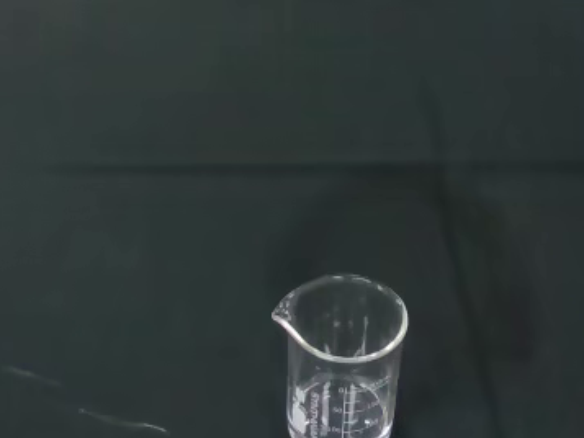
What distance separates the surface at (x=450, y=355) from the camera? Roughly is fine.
660 mm
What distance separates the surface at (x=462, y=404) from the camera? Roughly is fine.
630 mm
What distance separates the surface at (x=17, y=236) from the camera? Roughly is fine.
744 mm
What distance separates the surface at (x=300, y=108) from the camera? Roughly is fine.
874 mm
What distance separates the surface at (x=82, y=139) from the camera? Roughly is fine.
836 mm
